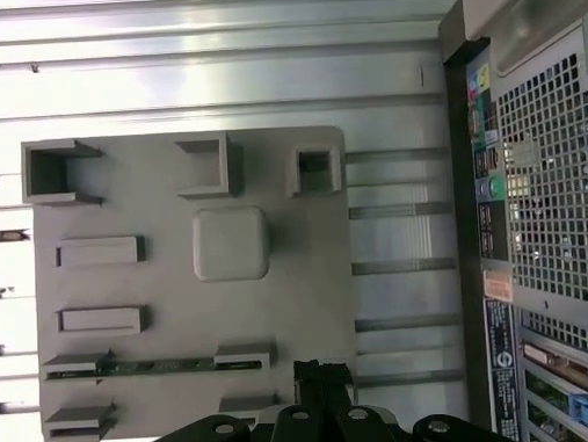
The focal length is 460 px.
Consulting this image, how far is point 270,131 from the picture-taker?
32.0cm

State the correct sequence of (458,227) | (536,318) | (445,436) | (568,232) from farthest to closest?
(458,227) → (536,318) → (568,232) → (445,436)

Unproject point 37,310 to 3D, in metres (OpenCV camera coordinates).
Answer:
(-0.176, 0.061, 0.313)

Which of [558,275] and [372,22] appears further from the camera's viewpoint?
[372,22]

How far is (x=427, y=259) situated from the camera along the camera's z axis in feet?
1.076

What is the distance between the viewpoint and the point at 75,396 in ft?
1.025

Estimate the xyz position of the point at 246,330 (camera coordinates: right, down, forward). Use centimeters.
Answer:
(-3.3, 7.5, 31.7)

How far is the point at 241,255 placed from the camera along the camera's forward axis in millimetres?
180

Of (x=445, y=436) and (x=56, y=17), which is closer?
(x=445, y=436)

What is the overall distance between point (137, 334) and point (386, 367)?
0.175m

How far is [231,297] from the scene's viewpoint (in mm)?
317

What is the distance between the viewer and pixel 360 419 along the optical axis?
116 mm

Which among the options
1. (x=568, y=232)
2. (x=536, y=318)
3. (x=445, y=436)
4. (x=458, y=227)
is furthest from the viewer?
(x=458, y=227)

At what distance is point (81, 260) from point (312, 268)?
6.11 inches

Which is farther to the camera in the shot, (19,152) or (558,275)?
(19,152)

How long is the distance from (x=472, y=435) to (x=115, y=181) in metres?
0.275

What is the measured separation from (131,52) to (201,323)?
19.8 centimetres

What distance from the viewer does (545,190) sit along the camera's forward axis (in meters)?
0.232

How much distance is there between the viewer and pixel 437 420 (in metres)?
0.116

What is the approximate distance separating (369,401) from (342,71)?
23.6 centimetres

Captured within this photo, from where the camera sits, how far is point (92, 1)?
0.324 metres

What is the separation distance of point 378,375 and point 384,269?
74 mm

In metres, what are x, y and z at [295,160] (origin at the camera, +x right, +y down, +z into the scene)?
(0.001, -0.037, 0.280)
